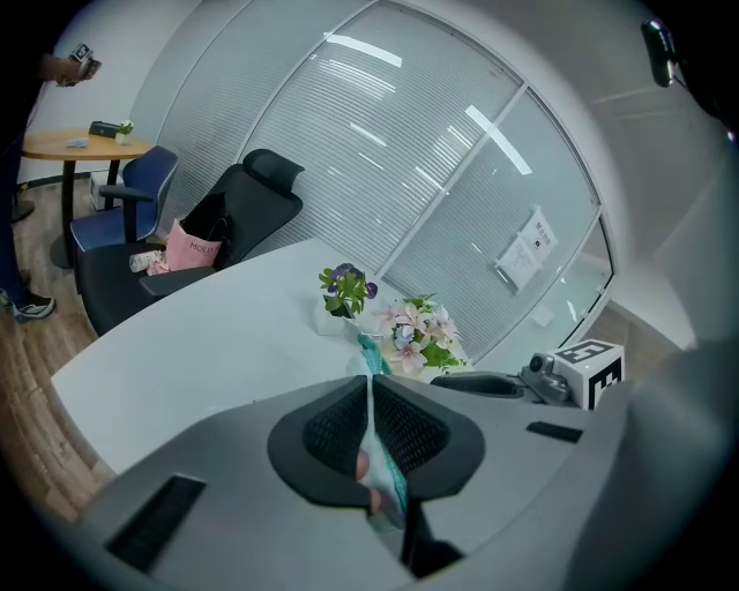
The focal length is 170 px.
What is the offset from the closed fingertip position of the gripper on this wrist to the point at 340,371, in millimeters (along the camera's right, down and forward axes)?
(-61, 98, 203)

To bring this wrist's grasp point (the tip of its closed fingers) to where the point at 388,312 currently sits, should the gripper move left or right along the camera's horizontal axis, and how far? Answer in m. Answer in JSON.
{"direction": "right", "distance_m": 0.033}

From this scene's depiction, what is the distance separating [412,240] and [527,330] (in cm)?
123.6

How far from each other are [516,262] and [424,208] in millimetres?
714

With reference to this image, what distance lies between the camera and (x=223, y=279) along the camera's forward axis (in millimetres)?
295

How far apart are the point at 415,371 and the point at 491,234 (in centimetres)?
97.3

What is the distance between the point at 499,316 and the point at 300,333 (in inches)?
52.35

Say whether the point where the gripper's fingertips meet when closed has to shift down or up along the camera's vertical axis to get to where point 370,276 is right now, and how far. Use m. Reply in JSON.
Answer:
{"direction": "up", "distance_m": 0.136}

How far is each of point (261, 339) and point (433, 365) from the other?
1.064 feet

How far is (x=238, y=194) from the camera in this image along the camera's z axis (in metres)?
0.641

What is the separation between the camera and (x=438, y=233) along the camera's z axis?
0.897 metres

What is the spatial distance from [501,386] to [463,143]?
1.117 m

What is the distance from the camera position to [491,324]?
111.2cm

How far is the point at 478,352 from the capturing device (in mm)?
1210

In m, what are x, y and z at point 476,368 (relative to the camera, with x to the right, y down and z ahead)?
(0.912, 0.648, 1.259)

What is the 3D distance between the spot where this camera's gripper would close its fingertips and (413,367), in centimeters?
25.1

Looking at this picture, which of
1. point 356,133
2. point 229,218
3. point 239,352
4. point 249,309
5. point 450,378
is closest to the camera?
point 450,378

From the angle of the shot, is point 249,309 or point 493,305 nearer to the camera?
point 249,309

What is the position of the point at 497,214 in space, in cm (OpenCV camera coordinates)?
(75.4, -45.6, 83.1)

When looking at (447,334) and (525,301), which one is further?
(525,301)

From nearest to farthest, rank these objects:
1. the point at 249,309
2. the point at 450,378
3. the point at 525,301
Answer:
the point at 450,378 → the point at 249,309 → the point at 525,301

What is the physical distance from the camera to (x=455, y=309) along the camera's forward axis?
1067 mm

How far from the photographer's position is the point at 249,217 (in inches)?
25.24

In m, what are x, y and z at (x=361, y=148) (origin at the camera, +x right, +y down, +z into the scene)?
(-0.030, -0.729, 0.735)

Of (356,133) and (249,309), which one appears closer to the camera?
(249,309)

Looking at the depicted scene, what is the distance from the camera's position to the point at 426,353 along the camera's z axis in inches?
12.27

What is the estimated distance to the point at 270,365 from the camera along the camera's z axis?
0.776 feet
